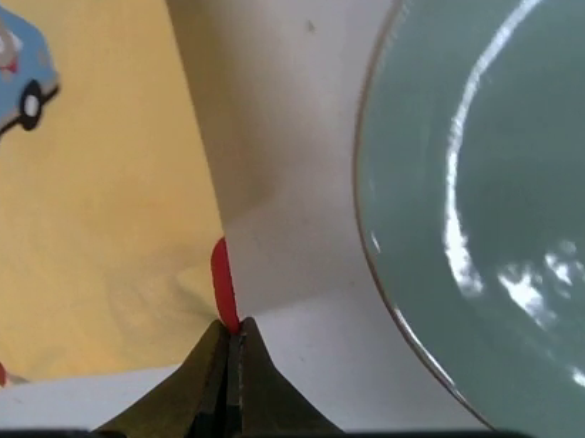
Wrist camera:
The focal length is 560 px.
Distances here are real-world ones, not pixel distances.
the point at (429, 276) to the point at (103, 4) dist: 13.5 cm
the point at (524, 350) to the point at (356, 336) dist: 5.7 cm
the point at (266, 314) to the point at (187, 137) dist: 7.7 cm
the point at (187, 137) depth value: 19.3 cm
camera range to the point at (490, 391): 18.6 cm
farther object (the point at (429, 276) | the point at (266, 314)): The point at (266, 314)
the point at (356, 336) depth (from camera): 21.0 cm
